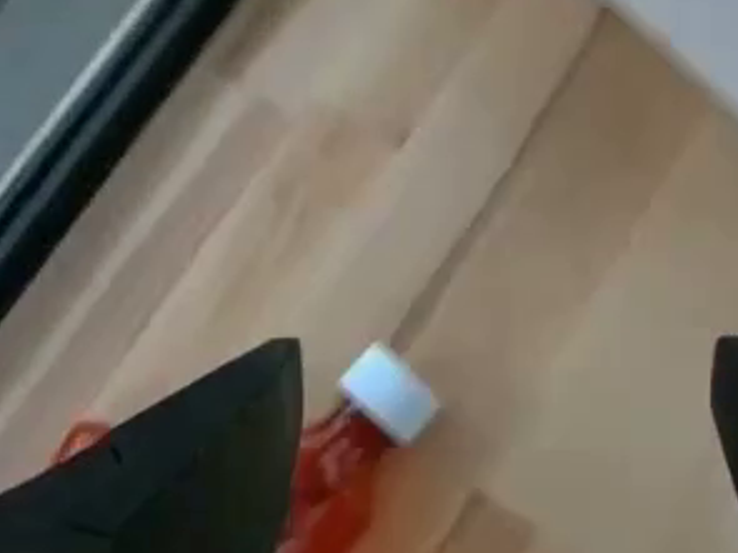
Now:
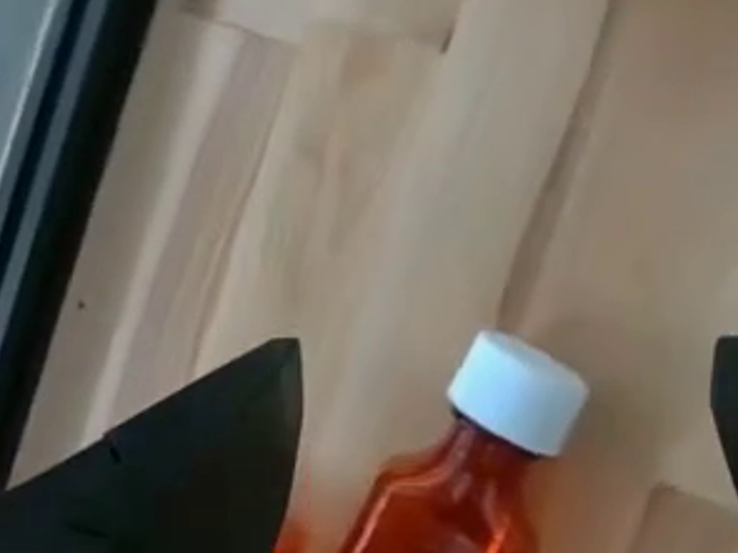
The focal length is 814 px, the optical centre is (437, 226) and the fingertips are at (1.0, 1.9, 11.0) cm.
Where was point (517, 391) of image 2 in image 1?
[392, 389]
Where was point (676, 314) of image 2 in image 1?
[515, 369]
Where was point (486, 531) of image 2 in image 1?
[343, 494]
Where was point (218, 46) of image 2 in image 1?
[232, 103]
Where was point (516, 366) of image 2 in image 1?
[395, 371]
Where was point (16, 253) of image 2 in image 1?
[12, 230]
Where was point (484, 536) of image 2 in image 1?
[340, 498]
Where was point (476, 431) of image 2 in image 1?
[353, 413]
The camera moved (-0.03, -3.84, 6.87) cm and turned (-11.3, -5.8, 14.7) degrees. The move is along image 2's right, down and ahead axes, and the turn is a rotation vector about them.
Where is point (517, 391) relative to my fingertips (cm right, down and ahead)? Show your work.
Match in image 1: (392, 389)
Lens distortion: small
With the camera's turn undone = (392, 389) rotated by (11.3, 5.8, -14.7) degrees = (496, 224)
Disparity in y = 224 − 391 = -167 px
Pixels from centre = 224 − 226 = -2 px
Depth = (focal length × move down − pixels from centre × move ahead) / disparity = (814 × (-3.84) − (-2) × 6.87) / (-167) = (-3125.76 − (-13.74)) / (-167) = -3112.02 / (-167) = 18.6 cm
Right of the camera = (x − centre x) × depth / focal length = (517 − 437) × 18.6 / 814 = 1.8 cm
Down from the camera = (y − centre y) × depth / focal length = (391 − 226) × 18.6 / 814 = 3.8 cm
Offset = (right, down, depth) − fingertips = (1.8, 3.8, 18.6) − (1.0, 1.9, 11.0) = (0.8, 1.9, 7.6) cm
Between the fingers? no
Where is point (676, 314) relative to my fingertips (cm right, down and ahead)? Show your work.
Match in image 1: (515, 369)
Lens distortion: small
With the camera's turn undone = (515, 369) rotated by (11.3, 5.8, -14.7) degrees = (611, 175)
Disparity in y = 175 − 314 = -139 px
Pixels from centre = 175 − 226 = -51 px
Depth = (focal length × move down − pixels from centre × move ahead) / disparity = (814 × (-3.84) − (-51) × 6.87) / (-139) = (-3125.76 − (-350.37)) / (-139) = -2775.39 / (-139) = 20.0 cm
Right of the camera = (x − centre x) × depth / focal length = (676 − 437) × 20.0 / 814 = 5.9 cm
Down from the camera = (y − centre y) × depth / focal length = (314 − 226) × 20.0 / 814 = 2.2 cm
Offset = (right, down, depth) − fingertips = (5.9, 2.2, 20.0) − (1.0, 1.9, 11.0) = (4.9, 0.3, 9.0) cm
Between the fingers? no
